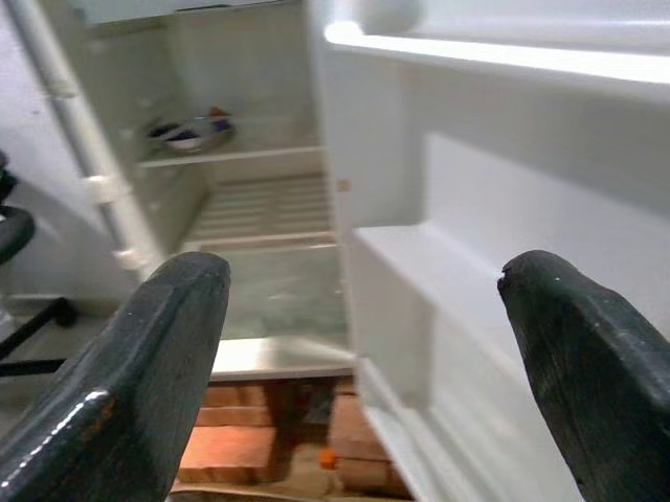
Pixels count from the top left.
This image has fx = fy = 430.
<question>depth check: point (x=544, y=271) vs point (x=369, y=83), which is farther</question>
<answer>Point (x=369, y=83)</answer>
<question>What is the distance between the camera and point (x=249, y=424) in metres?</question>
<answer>~0.884 m</answer>
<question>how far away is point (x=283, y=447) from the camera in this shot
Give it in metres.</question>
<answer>~0.896 m</answer>
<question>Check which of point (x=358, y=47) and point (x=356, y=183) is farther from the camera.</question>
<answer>Point (x=356, y=183)</answer>
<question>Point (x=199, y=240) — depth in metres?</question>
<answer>~0.753 m</answer>
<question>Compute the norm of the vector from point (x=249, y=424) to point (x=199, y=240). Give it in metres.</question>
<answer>~0.410 m</answer>
